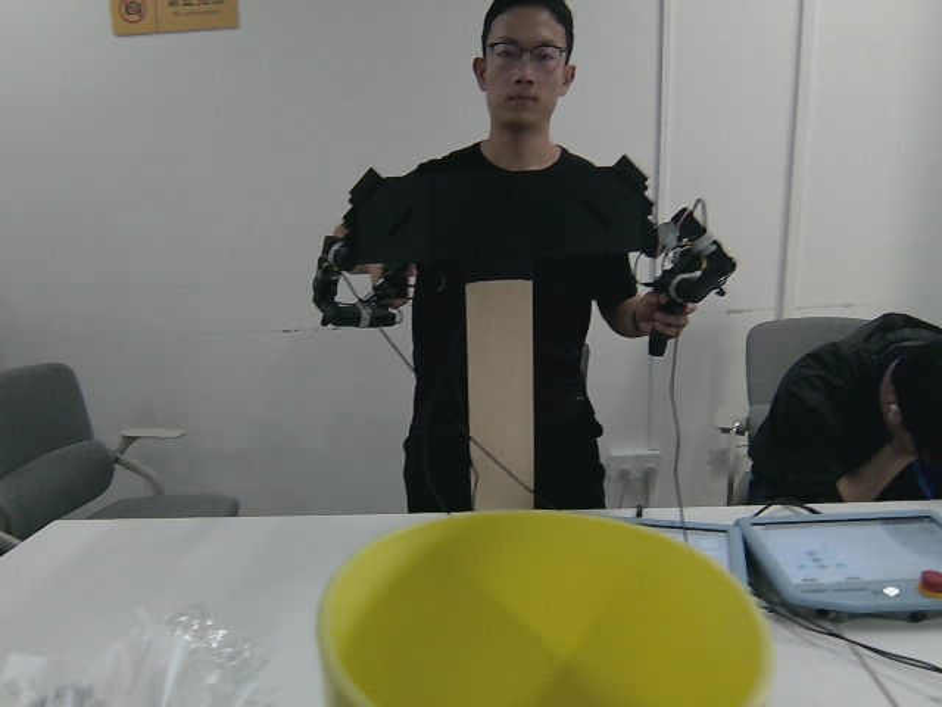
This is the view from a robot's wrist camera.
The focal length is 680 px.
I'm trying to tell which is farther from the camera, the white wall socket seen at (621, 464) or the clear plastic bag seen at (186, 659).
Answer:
The white wall socket
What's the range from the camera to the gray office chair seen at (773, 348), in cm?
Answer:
Approx. 203.0 cm
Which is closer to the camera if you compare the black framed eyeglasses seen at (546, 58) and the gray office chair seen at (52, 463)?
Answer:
The black framed eyeglasses
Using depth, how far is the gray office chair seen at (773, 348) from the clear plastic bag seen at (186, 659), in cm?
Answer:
Approx. 179.4 cm
